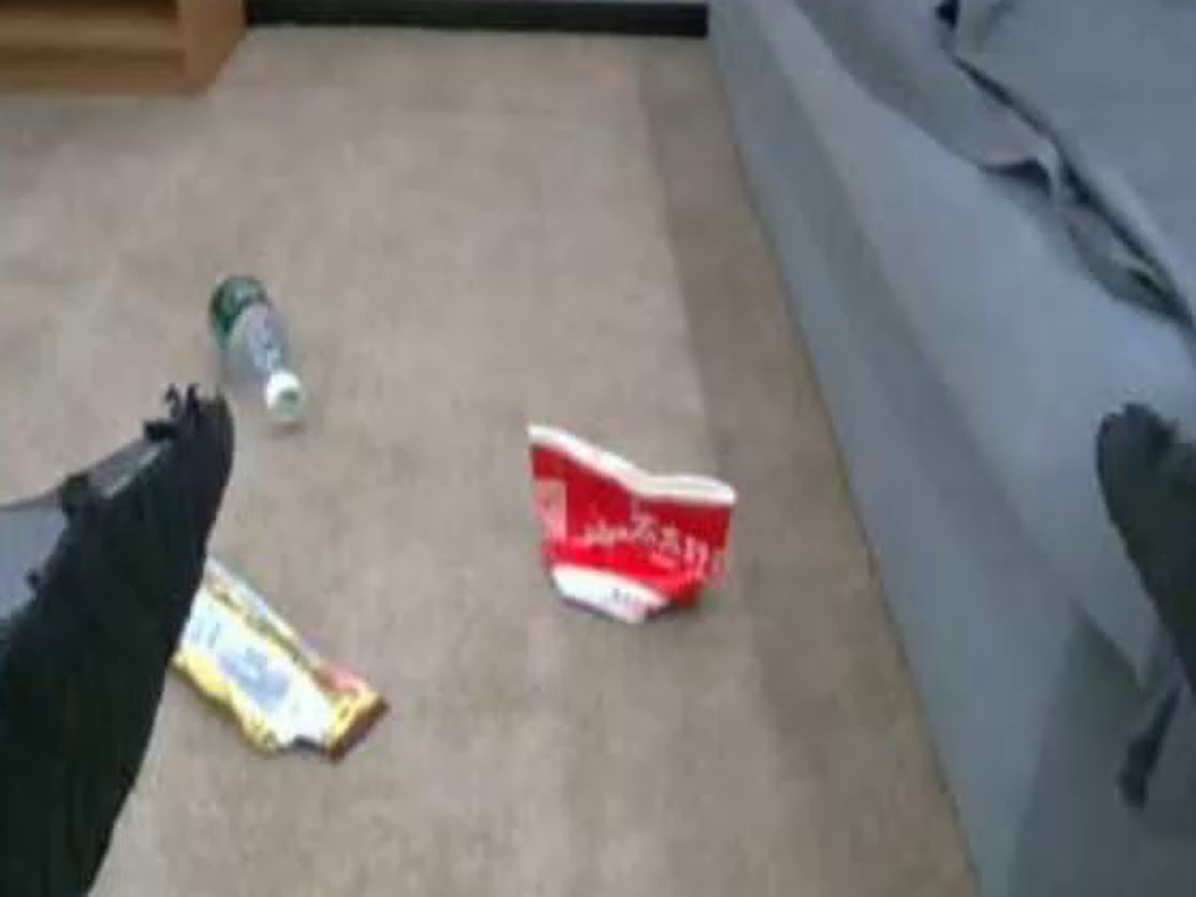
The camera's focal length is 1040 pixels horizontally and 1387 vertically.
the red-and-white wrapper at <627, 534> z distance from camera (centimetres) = 78.5
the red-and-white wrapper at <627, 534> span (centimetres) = 15.2
